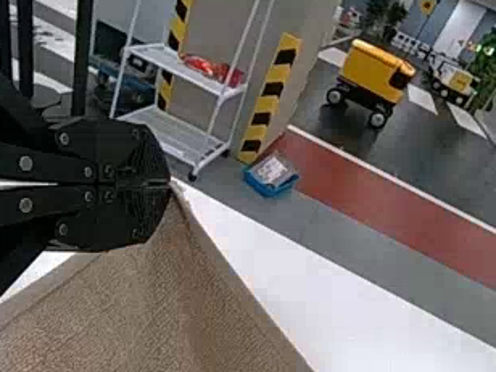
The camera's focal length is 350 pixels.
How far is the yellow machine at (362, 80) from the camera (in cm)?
375.7
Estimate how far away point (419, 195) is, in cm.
283.0
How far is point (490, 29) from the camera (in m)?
7.950
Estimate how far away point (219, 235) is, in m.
0.399
